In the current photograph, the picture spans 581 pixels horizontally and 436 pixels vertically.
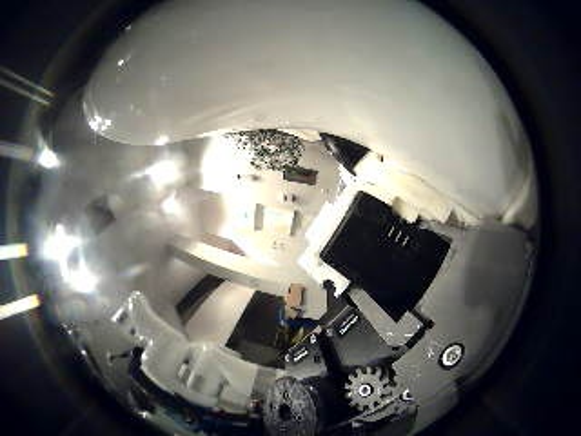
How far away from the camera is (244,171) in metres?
2.708

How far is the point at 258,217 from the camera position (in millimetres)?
3304

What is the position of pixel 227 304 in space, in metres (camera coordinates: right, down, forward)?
(-1.636, 2.380, 3.065)

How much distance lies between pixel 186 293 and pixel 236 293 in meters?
1.499

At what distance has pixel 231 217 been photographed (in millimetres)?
3336

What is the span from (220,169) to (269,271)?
236.7 cm

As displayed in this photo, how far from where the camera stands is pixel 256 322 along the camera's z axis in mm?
2745

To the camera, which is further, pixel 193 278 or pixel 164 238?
pixel 193 278

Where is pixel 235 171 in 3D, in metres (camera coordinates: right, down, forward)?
(-1.144, -0.907, 2.718)

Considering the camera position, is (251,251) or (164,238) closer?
(164,238)

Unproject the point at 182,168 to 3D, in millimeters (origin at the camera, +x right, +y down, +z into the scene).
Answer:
(-2410, -1053, 2515)

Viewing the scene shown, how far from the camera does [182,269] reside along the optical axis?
2887 mm

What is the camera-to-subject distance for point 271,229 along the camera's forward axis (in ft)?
11.067

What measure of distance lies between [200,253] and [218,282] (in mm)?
1705

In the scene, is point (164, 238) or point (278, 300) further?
point (278, 300)

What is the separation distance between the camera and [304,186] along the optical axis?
109.20 inches

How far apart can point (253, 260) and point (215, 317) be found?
190.9 cm

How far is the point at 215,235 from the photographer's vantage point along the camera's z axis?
3647 millimetres

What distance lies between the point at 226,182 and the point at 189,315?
3.469 meters

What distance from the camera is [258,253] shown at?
137.65 inches

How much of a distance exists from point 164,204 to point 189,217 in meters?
0.842
